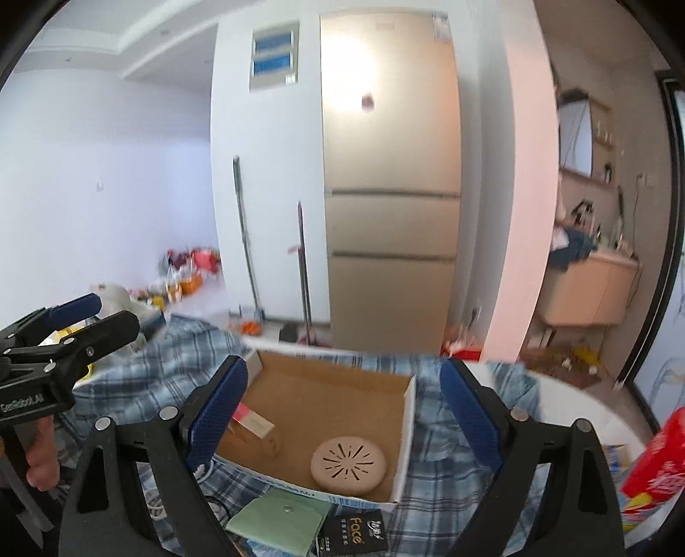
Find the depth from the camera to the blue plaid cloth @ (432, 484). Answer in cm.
Approximately 21.8 centimeters.

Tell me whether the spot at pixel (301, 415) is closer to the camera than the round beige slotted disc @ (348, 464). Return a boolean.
False

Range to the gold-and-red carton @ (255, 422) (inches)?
Approximately 9.7 inches.

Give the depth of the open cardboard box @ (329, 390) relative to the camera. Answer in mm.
Roughly 362 millimeters.

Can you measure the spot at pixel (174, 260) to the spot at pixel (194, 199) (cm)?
Roughly 85.9 centimeters.

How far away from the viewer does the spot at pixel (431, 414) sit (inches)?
Maybe 12.2 inches.

